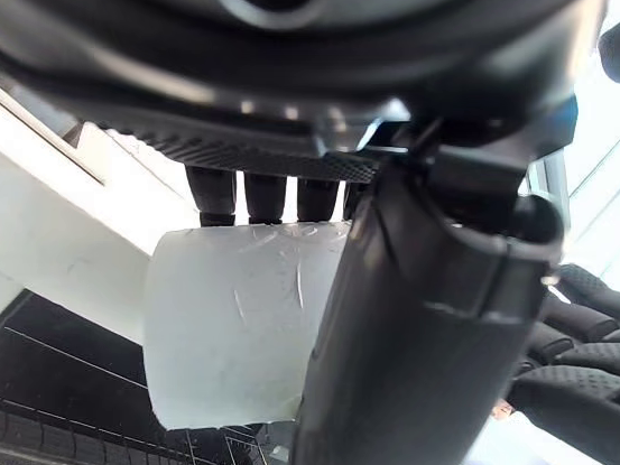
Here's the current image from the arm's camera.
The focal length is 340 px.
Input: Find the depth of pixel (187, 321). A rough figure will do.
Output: 10 centimeters
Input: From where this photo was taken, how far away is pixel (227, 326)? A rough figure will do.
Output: 10 centimeters
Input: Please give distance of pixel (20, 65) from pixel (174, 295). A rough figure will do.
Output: 6 centimeters
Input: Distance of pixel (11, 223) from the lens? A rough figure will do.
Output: 14 centimeters
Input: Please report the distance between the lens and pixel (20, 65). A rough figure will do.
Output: 5 centimeters
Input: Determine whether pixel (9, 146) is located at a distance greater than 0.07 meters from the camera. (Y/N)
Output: Y
